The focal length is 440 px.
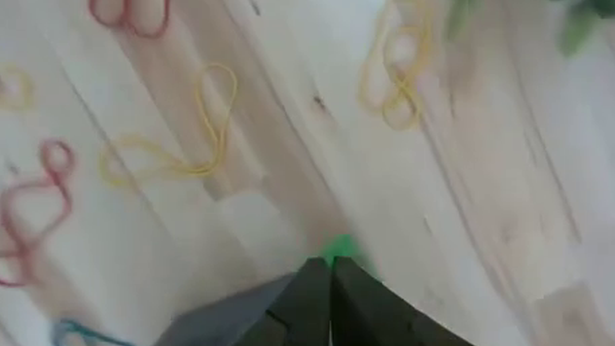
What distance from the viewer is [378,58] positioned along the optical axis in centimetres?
30.6

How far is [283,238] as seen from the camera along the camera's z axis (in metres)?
0.332

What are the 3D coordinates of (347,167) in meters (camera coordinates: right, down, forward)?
(0.029, -0.004, 0.322)

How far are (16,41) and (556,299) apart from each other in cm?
44.6

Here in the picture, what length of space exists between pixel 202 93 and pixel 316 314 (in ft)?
0.855

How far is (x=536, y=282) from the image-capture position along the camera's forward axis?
1.123 feet

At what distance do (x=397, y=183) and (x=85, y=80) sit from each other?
0.775 feet

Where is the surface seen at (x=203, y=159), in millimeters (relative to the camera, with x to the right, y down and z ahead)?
(-76, -10, 319)

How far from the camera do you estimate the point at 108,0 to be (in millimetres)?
296

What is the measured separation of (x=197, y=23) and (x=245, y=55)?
39 millimetres

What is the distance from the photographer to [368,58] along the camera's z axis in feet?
1.004

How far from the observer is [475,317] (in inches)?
13.72

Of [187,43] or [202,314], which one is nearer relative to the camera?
[187,43]

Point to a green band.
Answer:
(341,247)

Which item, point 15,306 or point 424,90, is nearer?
point 424,90

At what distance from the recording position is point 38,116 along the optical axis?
1.019 ft

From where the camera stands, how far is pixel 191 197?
32.5cm
